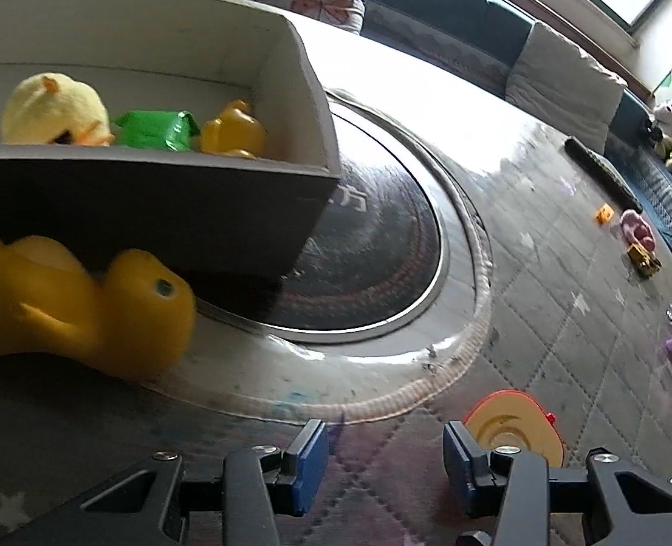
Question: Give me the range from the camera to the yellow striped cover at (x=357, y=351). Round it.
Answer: Not in view.

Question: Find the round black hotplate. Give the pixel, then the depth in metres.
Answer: (x=384, y=260), 0.28 m

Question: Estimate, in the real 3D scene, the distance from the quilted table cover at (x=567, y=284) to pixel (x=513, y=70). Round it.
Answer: Approximately 1.79 m.

